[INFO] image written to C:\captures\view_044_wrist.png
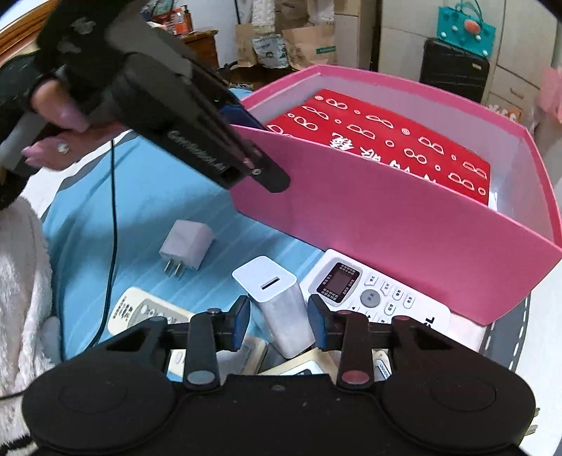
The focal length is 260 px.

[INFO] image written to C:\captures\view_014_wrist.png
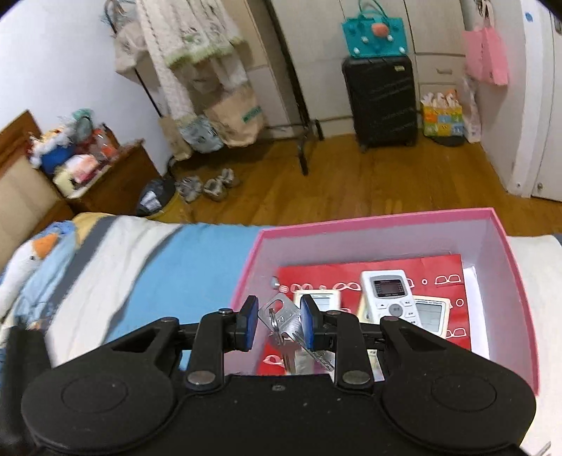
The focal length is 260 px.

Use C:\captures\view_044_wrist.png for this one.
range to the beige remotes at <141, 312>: 202 millimetres
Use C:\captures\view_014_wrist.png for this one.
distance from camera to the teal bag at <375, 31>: 845 millimetres
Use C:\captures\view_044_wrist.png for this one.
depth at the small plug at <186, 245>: 242 millimetres
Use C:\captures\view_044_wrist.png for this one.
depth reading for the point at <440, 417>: 38 millimetres
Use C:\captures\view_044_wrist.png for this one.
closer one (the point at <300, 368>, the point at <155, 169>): the point at <300, 368>
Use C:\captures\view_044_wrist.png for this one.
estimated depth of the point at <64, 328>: 209 millimetres
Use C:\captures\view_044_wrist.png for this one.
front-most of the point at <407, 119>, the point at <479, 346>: the point at <479, 346>
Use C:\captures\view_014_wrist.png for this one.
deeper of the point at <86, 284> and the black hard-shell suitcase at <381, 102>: the black hard-shell suitcase at <381, 102>
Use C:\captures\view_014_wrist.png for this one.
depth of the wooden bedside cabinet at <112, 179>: 1010 millimetres
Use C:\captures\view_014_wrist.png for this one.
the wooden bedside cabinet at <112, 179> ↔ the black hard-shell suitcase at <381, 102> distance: 1366 millimetres
